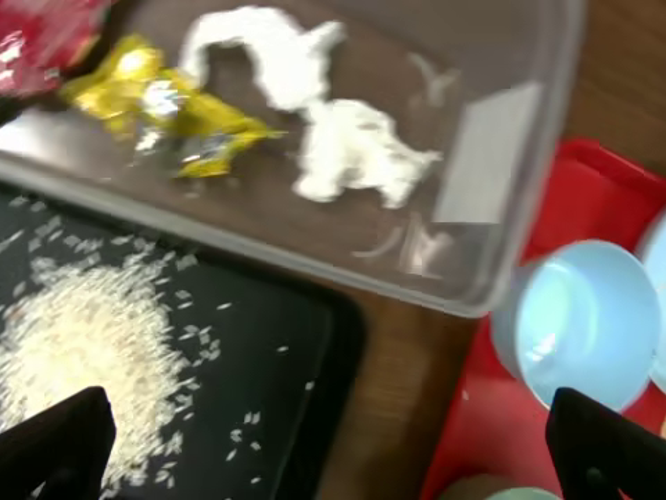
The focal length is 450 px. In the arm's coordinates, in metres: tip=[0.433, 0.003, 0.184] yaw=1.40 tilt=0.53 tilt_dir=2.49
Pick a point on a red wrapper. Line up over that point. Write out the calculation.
Red wrapper: pixel (17, 40)
Where the gripper would land: (250, 308)
Error right in the image ~ -0.118 m
Error up in the image ~ 0.139 m
Image right, in the arm's axes = (cos(yaw), sin(yaw)) = (cos(1.40), sin(1.40)) = (0.170, 0.985)
Image up, in the arm's axes = (-sin(yaw), cos(yaw)) = (-0.985, 0.170)
Move = error right * image right + error up * image up = -0.118 * (0.170, 0.985) + 0.139 * (-0.985, 0.170) = (-0.157, -0.093) m
Goal = tip + move = (0.433, 0.003) + (-0.157, -0.093) = (0.276, -0.090) m
Length of the move = sqrt((-0.157)**2 + (-0.093)**2) = 0.182 m
Lined up before the move (within 0.02 m)? 0.182 >= 0.02, so no
